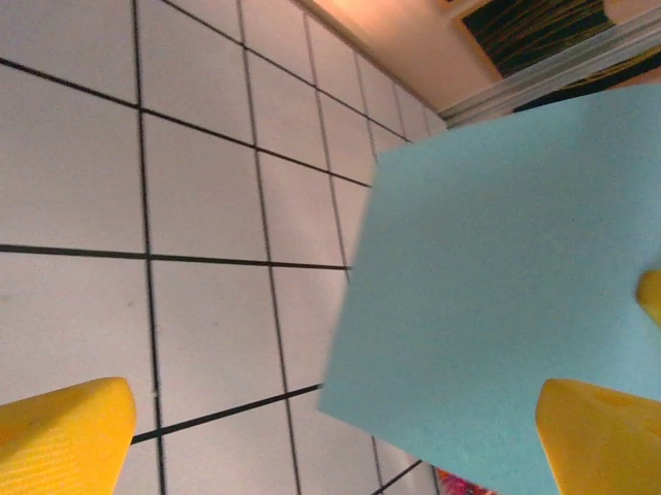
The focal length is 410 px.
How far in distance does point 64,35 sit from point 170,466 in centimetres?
25.6

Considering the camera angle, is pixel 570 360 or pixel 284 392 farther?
pixel 284 392

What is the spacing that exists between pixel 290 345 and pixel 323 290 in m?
0.067

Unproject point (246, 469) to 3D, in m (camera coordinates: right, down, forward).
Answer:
(-0.053, 0.141, 0.259)

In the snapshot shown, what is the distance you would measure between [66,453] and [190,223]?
8.45 inches

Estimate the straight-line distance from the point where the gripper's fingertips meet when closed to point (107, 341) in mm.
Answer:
170

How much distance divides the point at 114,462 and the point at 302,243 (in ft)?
0.909

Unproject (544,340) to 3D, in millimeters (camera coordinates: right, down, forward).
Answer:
(93, 39, 175)

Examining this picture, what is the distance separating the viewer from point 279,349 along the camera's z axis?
0.307 metres

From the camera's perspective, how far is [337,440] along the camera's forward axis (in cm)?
33.1

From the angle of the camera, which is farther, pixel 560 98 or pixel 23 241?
pixel 560 98

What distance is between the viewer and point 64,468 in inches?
2.81

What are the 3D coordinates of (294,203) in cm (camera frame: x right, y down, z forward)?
(-3.0, -4.1, 36.4)

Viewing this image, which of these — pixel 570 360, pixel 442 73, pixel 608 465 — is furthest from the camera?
pixel 442 73

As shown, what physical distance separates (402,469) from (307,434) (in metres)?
0.139

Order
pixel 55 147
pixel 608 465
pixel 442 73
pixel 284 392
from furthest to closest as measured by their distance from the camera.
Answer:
pixel 442 73 > pixel 284 392 > pixel 55 147 > pixel 608 465

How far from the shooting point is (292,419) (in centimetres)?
30.0

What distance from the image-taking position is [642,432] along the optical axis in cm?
6.6

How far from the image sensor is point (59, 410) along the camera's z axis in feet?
0.241

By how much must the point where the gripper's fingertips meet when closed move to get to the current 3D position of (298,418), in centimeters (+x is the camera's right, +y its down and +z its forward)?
(-2.4, 9.2, 21.2)

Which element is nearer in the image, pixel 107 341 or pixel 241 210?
pixel 107 341

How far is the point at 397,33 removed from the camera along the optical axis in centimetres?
57.0

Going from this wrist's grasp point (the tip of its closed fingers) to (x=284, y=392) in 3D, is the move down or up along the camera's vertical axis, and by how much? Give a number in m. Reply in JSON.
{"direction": "down", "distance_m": 0.071}

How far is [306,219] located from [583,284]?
0.785 ft

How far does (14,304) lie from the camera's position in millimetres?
188

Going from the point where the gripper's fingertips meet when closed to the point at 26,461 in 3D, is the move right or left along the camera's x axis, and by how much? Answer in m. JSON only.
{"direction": "left", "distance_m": 0.048}

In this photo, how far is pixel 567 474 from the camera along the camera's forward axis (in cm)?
8.3
